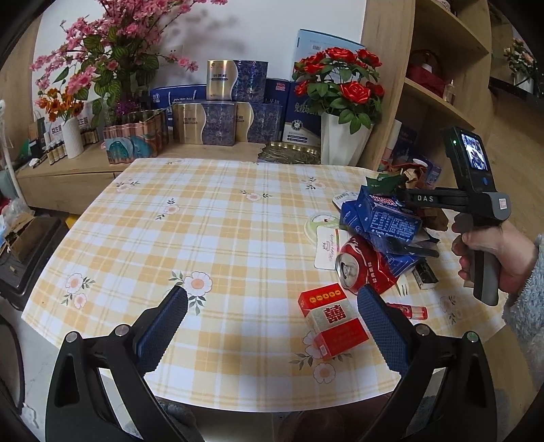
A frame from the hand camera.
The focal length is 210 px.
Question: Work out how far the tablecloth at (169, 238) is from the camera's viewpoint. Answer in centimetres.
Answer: The camera is 31.4 centimetres from the tablecloth at (169, 238).

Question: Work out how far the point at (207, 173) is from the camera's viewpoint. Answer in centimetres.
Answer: Its depth is about 48.8 centimetres.

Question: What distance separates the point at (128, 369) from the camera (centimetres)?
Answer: 4.4 centimetres or so.

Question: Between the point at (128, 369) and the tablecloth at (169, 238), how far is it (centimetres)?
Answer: Around 29.6 centimetres.

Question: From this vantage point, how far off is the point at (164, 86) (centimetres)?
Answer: About 71.6 centimetres.

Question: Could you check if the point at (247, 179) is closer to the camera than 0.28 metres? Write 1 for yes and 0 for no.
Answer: 0

